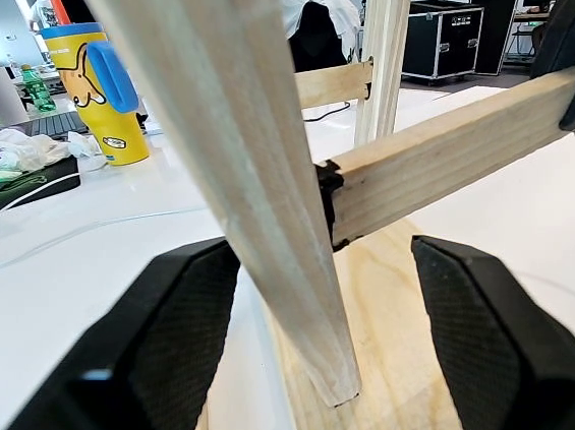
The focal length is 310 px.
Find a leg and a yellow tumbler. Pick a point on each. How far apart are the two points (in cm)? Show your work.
Leg: at (386, 49), depth ≈ 20.1 cm
Yellow tumbler: at (97, 81), depth ≈ 46.1 cm
Difference across the image ≈ 39.2 cm
Depth difference = 46.1 - 20.1 = 26.0 cm
Distance = sqrt(difference across the image^2 + depth difference^2) = sqrt(39.2^2 + 26.0^2) = 47.0 cm
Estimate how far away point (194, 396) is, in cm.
7.0
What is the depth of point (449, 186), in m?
0.11
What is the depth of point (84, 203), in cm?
41.0
